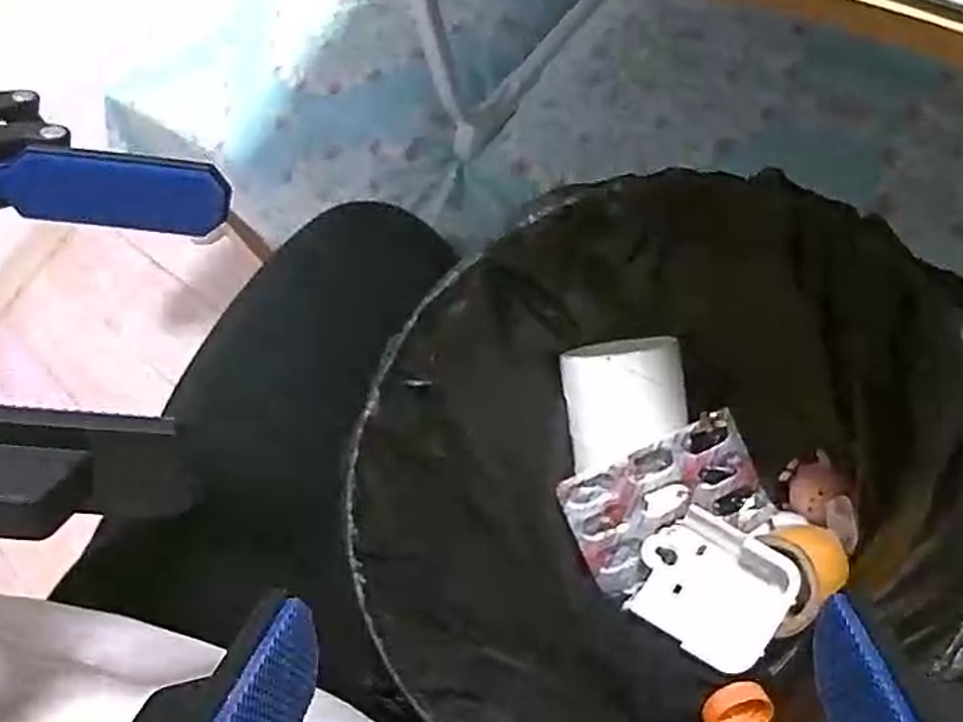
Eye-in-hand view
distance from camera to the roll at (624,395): 16 inches
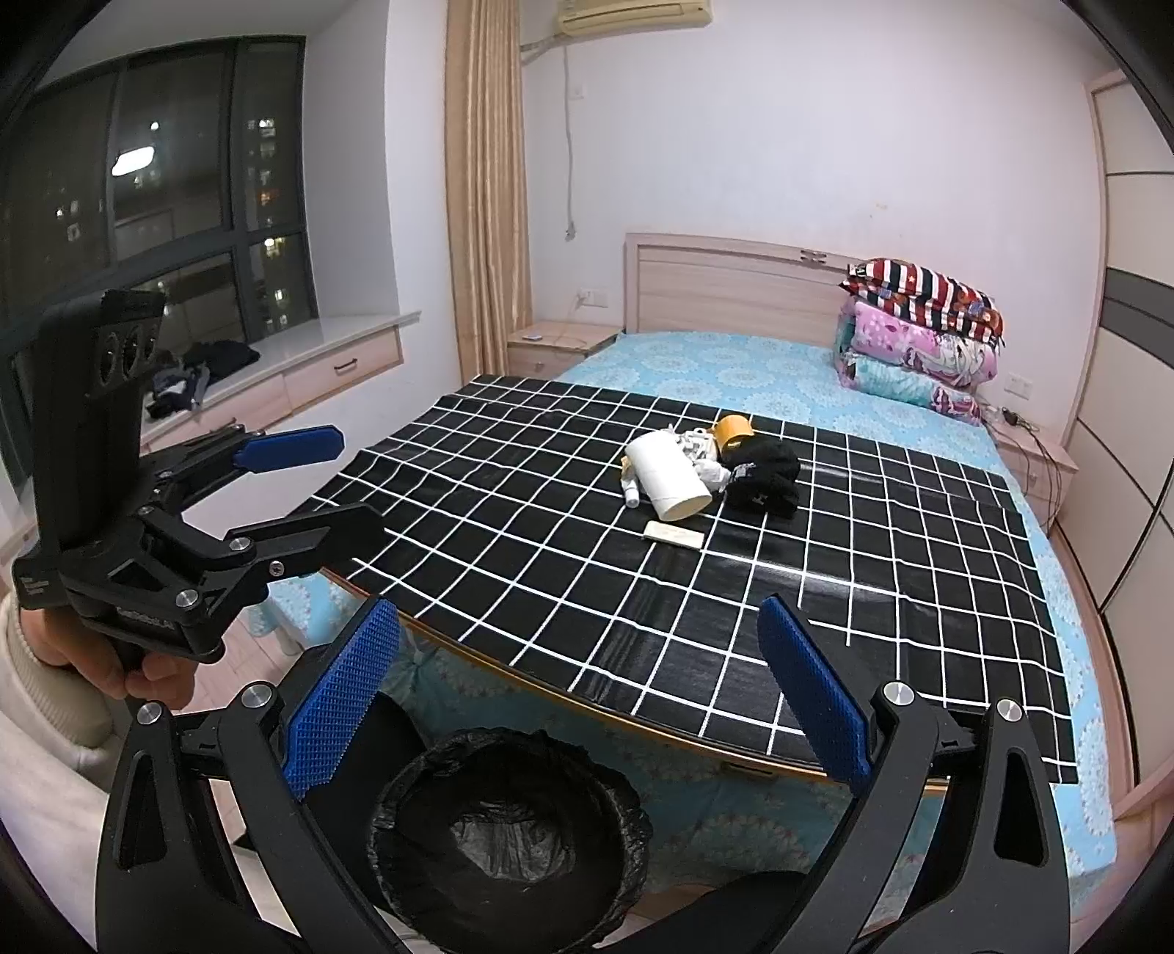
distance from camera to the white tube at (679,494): 17 inches
